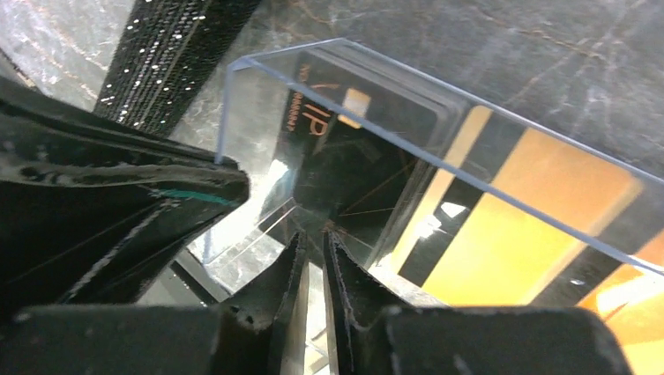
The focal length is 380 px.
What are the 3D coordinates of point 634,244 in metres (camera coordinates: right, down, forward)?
(0.102, 0.019, 0.131)

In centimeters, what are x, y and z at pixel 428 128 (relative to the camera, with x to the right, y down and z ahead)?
(3.1, -1.9, 12.5)

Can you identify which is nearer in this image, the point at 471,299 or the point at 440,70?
the point at 440,70

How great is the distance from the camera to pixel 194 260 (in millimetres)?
276

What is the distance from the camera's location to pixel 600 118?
125 millimetres

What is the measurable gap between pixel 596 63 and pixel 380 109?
0.220 ft

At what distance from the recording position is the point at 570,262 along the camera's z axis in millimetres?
144

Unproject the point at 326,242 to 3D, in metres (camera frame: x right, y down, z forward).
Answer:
(-0.002, 0.019, 0.129)

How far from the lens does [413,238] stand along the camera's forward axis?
17.0 centimetres

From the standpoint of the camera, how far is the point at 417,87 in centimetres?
13.2

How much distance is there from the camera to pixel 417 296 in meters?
0.191

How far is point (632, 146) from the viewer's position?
0.124 metres

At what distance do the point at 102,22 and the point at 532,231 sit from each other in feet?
0.802

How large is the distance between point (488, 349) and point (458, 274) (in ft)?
0.470

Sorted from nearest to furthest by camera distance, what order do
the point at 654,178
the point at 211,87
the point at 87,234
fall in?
1. the point at 87,234
2. the point at 654,178
3. the point at 211,87

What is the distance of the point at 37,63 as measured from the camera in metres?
0.263

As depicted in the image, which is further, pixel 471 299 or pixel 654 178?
pixel 471 299

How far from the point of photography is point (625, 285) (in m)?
0.123

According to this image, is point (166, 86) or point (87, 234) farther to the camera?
point (166, 86)

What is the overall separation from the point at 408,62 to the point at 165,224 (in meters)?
0.104

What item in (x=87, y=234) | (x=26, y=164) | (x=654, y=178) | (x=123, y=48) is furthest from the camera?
(x=123, y=48)

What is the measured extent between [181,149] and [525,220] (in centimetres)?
12.4
